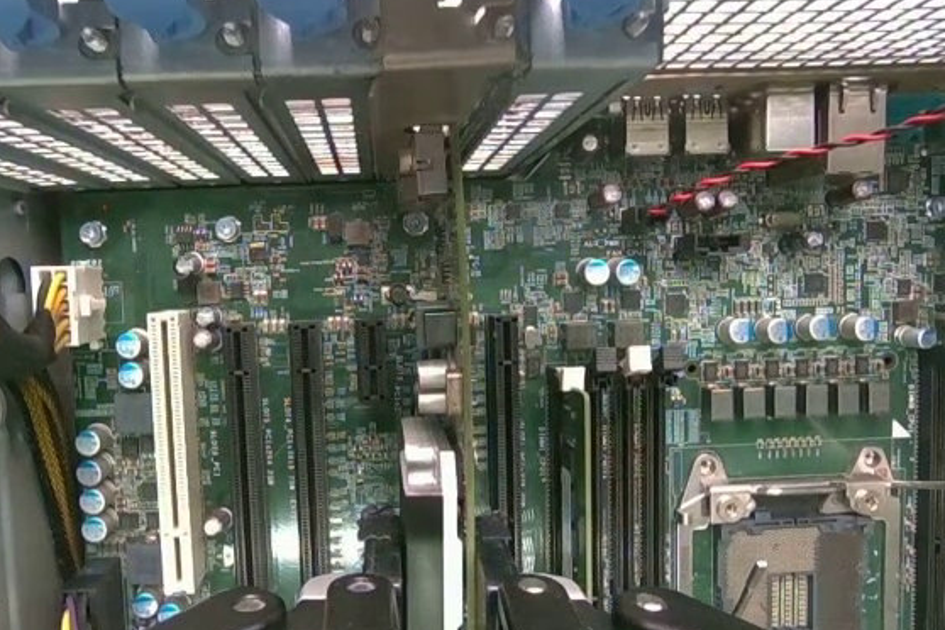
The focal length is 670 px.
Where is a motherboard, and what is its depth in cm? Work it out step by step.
Position in the image: (695, 402)
Endpoints: (74, 365), (918, 407)
Span in pixels = sqrt((918 - 74)^2 + (407 - 365)^2) = 845 px
Physical span ≈ 27.4 cm
Distance from the camera = focal length * physical span / span in pixels = 670 * 27.4 / 845 = 21.7 cm
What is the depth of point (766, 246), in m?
0.21
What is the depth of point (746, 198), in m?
0.21
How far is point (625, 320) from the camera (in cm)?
21.2
